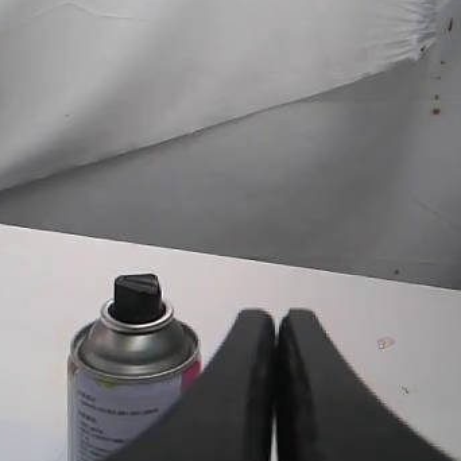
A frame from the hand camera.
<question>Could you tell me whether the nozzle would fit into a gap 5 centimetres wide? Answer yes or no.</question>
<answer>Yes</answer>
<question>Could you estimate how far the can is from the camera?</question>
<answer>28.2 centimetres</answer>
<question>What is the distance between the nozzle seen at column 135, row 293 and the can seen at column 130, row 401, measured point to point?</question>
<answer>4.5 centimetres</answer>
